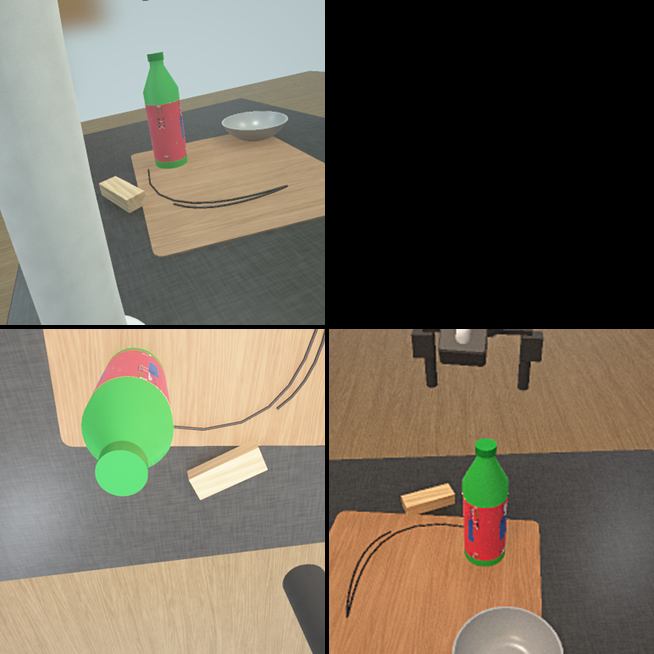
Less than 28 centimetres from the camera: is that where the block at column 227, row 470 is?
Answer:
no
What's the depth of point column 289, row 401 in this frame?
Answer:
I'd estimate 39.4 centimetres.
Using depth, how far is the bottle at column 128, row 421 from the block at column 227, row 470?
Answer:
About 22.7 centimetres, straight-line.
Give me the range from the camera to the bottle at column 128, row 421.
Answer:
The depth is 21.0 centimetres.
